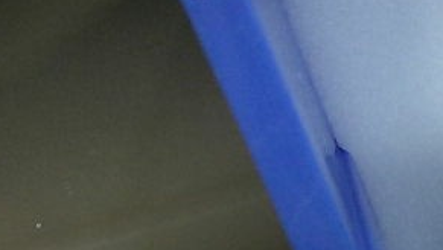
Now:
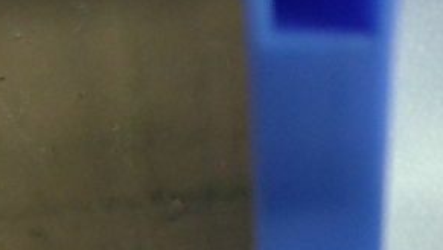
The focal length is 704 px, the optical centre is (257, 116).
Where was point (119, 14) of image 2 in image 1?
out of view
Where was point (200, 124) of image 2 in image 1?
out of view
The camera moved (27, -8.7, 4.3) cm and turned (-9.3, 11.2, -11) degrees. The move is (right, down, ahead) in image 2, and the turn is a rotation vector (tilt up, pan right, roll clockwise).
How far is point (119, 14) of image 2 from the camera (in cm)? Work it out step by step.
Same point in image 1: out of view, so can't triangulate
Depth ~ 21.4 cm
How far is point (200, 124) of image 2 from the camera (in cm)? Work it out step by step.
Same point in image 1: out of view, so can't triangulate
Depth ~ 23.0 cm
